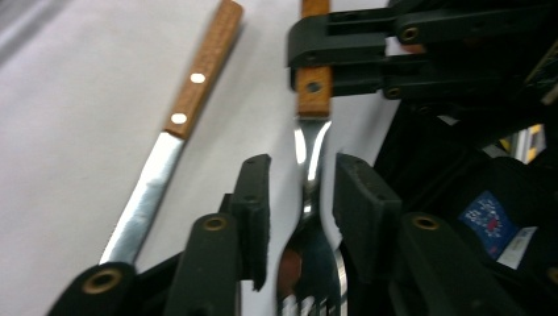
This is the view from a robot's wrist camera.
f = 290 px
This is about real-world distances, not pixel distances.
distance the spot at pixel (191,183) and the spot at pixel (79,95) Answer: around 8.0 centimetres
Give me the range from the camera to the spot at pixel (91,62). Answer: around 16.6 centimetres
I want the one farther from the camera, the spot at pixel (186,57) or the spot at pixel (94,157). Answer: the spot at pixel (186,57)
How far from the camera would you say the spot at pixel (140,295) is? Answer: around 5.8 centimetres
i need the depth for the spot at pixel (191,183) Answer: around 16.3 centimetres
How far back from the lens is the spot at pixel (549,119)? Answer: around 12.9 centimetres
